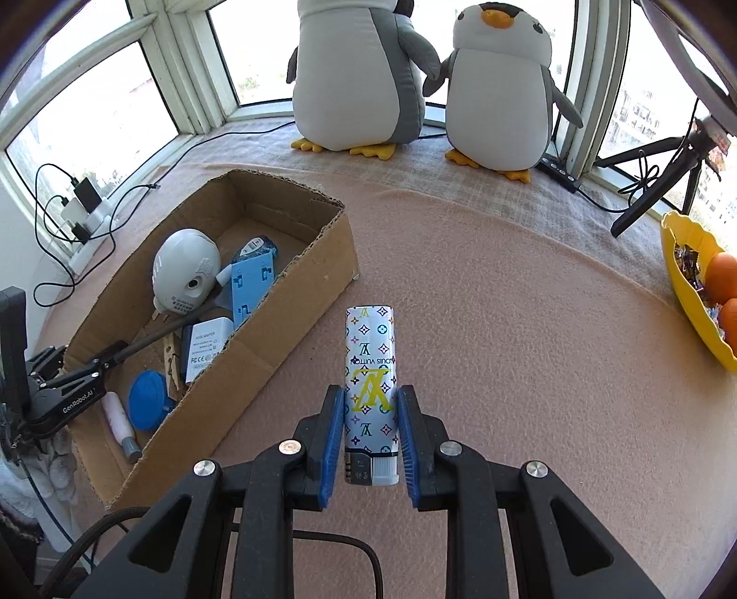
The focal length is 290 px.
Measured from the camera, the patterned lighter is 106 mm away.
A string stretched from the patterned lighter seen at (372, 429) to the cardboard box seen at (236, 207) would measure 261 mm.
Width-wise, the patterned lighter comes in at 20 mm.
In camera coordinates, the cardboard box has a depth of 257 mm.
